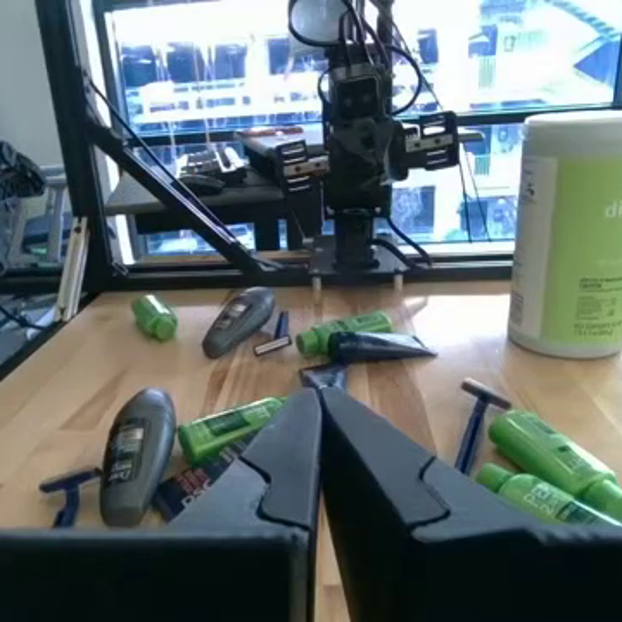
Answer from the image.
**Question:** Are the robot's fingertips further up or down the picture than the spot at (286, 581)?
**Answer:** up

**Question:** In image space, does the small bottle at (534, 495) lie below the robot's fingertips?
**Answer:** yes

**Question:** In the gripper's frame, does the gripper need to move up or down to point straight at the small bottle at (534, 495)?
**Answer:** down

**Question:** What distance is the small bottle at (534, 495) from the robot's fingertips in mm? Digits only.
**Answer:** 259

